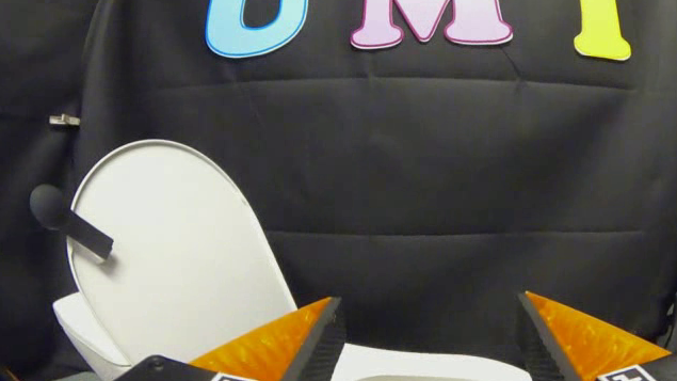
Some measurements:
the surface at (x=598, y=15) camera range ... 55 centimetres
the surface at (x=374, y=256) behind the surface at (x=155, y=168) (depth) ... 35 centimetres
the surface at (x=384, y=176) camera range ... 75 centimetres
